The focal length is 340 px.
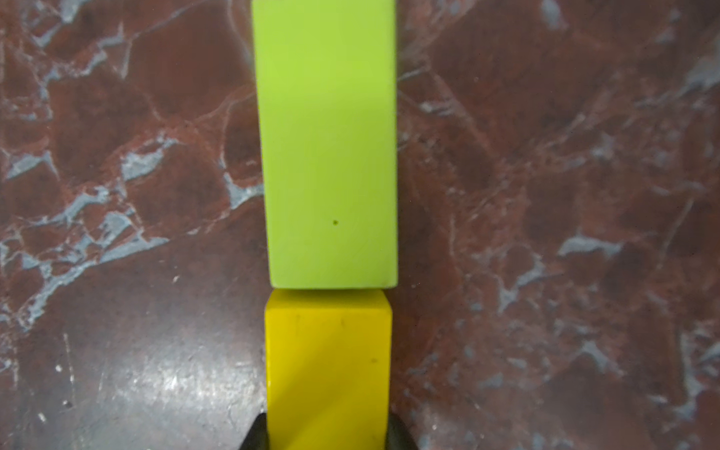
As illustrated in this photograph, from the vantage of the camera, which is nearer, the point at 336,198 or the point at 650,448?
the point at 336,198

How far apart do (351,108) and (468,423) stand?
0.088 metres

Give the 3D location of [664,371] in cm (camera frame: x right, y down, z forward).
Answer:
(8.0, 3.7, 9.8)

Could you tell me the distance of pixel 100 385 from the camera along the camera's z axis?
0.318 ft

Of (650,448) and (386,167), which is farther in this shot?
(650,448)

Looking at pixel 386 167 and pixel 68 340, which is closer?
pixel 386 167

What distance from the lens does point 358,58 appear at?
0.071 m

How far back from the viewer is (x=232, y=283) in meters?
0.093

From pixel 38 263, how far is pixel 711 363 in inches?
7.48

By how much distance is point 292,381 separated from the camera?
0.261ft

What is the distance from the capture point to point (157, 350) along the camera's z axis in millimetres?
96

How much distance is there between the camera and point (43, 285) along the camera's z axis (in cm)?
9.2

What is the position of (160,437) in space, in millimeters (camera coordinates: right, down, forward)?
(-64, 63, 100)

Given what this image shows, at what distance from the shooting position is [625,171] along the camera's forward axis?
91 millimetres

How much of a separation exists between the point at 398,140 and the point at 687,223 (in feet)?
0.244

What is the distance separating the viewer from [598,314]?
0.315ft

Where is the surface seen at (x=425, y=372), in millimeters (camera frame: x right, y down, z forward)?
(18, 39, 97)

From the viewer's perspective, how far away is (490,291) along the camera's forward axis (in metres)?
0.095

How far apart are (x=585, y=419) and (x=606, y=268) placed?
0.041 metres

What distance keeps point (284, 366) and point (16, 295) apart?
0.293 ft

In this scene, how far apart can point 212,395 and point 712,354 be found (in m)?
0.138
